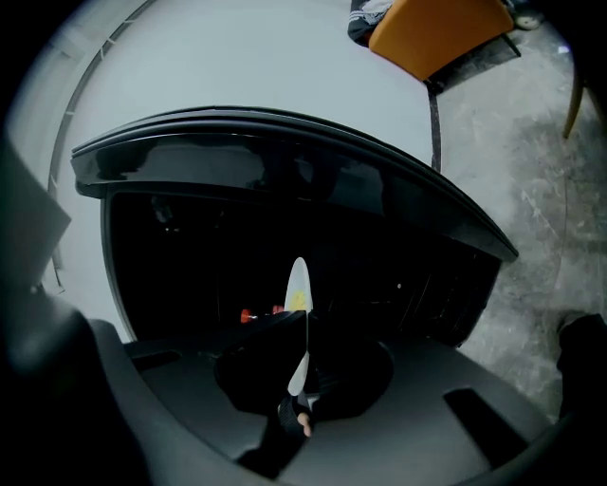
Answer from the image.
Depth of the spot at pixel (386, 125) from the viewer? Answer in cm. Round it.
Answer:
40 centimetres
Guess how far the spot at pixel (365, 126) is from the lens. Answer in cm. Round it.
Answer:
40 centimetres
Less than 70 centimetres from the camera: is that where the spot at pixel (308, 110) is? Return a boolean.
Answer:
True
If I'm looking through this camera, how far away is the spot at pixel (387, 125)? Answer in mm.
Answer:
403 millimetres
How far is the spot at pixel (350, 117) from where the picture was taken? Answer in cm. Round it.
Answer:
38 centimetres
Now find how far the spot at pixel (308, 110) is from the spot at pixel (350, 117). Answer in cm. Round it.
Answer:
14 centimetres
